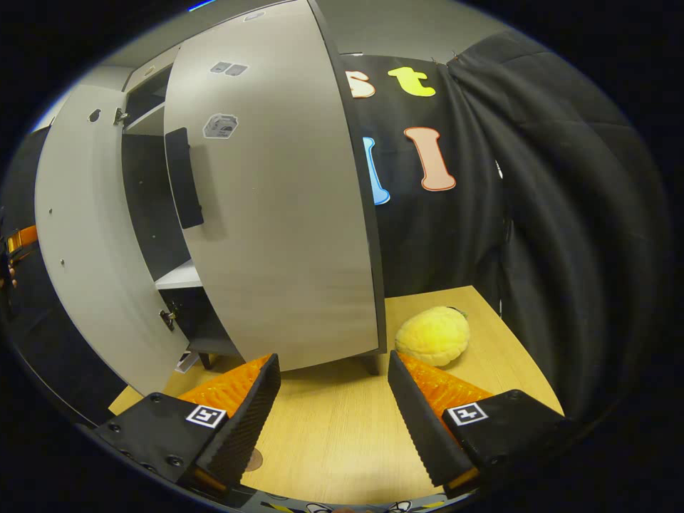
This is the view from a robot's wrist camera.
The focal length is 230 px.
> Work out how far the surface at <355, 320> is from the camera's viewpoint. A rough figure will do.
approximately 0.35m
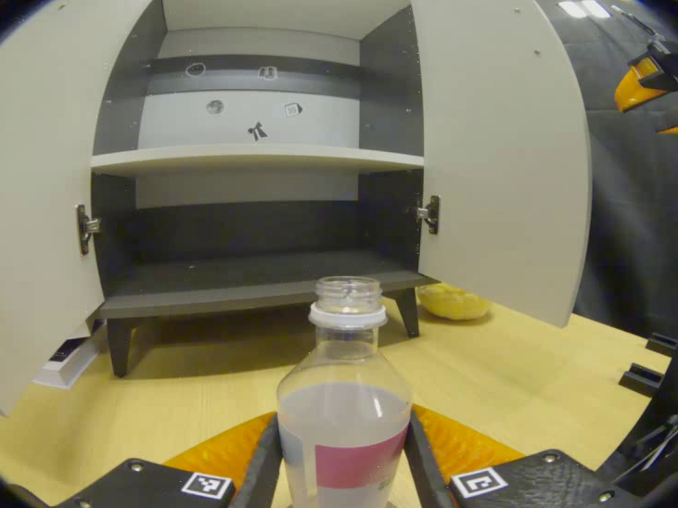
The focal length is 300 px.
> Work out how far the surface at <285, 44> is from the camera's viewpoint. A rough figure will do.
approximately 0.55m
